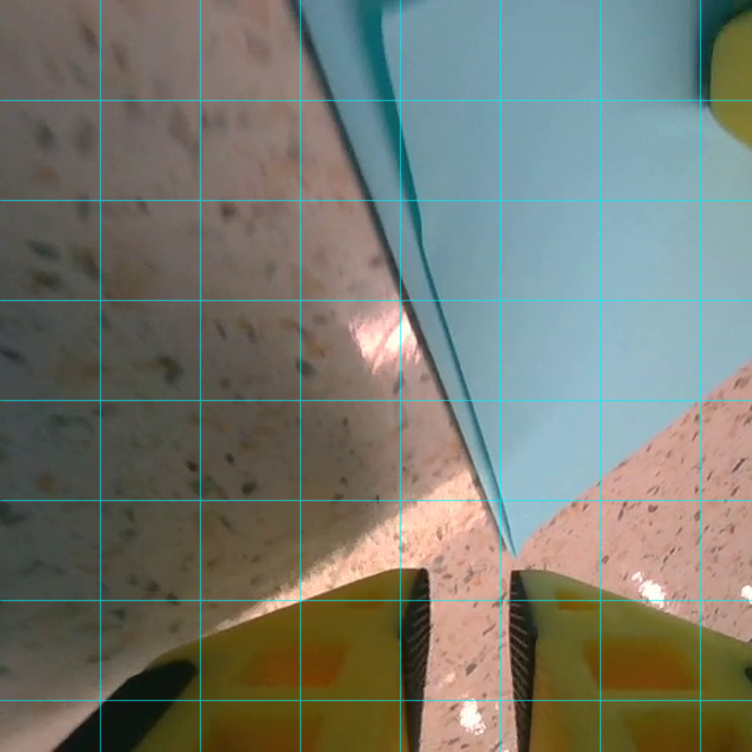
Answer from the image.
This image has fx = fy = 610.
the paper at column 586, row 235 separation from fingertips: 6.2 cm.
